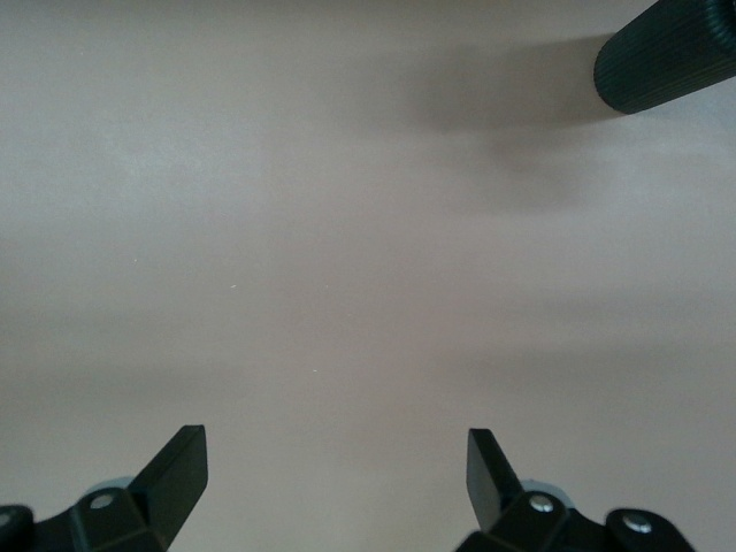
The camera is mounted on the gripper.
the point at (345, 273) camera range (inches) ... 22.3
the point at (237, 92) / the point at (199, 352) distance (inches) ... 13.1
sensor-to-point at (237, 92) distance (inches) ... 21.1
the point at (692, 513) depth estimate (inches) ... 23.8
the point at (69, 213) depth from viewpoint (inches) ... 22.2
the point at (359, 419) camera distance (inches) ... 23.4
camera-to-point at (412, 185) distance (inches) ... 21.6
